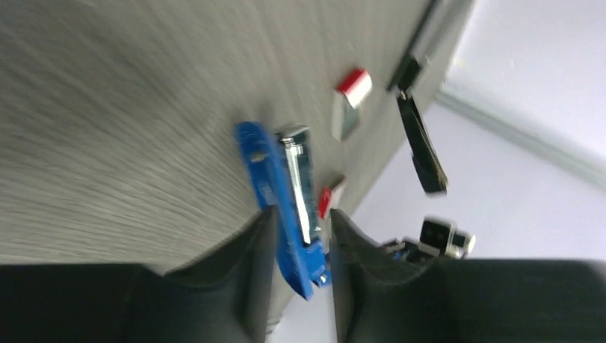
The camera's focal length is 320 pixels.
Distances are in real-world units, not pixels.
- est. distance the spot at pixel column 492, row 189 to the spot at pixel column 514, row 67: 29.1 centimeters
- camera proximity the spot at pixel column 492, row 189 vs the spot at pixel column 193, row 44: the spot at pixel column 193, row 44
- the spot at pixel column 514, row 67 camera depth: 69.0 centimeters
- the spot at pixel column 242, row 24 compared to the spot at pixel column 411, row 141, nearer: the spot at pixel column 242, row 24
